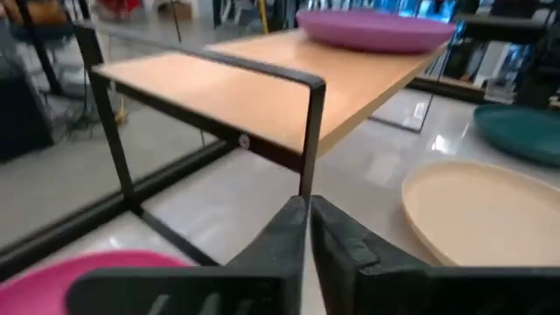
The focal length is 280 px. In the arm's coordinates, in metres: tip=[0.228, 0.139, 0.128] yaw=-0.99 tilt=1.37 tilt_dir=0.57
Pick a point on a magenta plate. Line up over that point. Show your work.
Magenta plate: at (52, 271)
Where the gripper would land: below the image
Gap right in the image ~ -0.188 m
Gap up in the image ~ 0.059 m
Image right, in the arm's axes = (cos(yaw), sin(yaw)) = (cos(-0.99), sin(-0.99)) = (0.549, -0.836)
Image up, in the arm's axes = (-sin(yaw), cos(yaw)) = (0.836, 0.549)
Move = gap right * image right + gap up * image up = -0.188 * (0.549, -0.836) + 0.059 * (0.836, 0.549) = (-0.054, 0.190) m
Goal = tip + move = (0.228, 0.139) + (-0.054, 0.190) = (0.174, 0.329) m
Length of the move = sqrt((-0.054)**2 + 0.190**2) = 0.198 m
Already lined up (within 0.02 m)? 0.198 >= 0.02, so no
